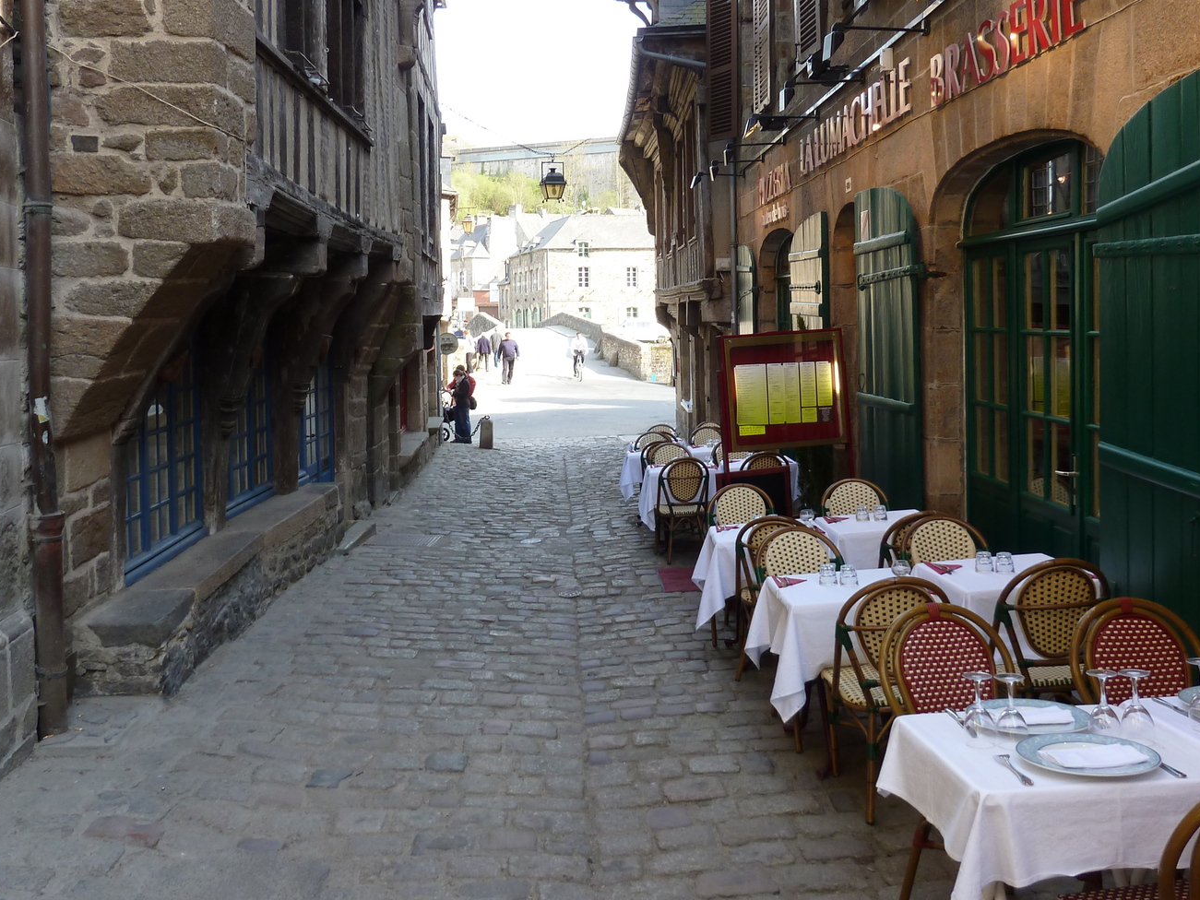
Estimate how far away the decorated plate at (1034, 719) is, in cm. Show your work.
Endpoints: (988, 712), (1087, 712)
True span ≈ 27.9 cm
Span in the image = 1087 - 988 = 99 px
Focal length ≈ 1100 px
Distance from the camera = focal length * true span / span in the image = 1100 * 27.9 / 99 = 310.0 cm
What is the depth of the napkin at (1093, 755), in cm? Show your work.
Endpoints: (1039, 755), (1148, 755)
True span ≈ 28.3 cm
Span in the image = 1148 - 1039 = 109 px
Distance from the camera = focal length * true span / span in the image = 1100 * 28.3 / 109 = 285.6 cm
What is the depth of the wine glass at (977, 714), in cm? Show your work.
Endpoints: (976, 670), (981, 748)
True span ≈ 22.1 cm
Span in the image = sqrt((981 - 976)^2 + (748 - 670)^2) = 78 px
Distance from the camera = focal length * true span / span in the image = 1100 * 22.1 / 78 = 311.7 cm
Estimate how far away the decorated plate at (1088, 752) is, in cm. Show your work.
Endpoints: (1015, 749), (1161, 760)
True span ≈ 38.0 cm
Span in the image = sqrt((1161 - 1015)^2 + (760 - 749)^2) = 146 px
Distance from the camera = focal length * true span / span in the image = 1100 * 38.0 / 146 = 286.3 cm
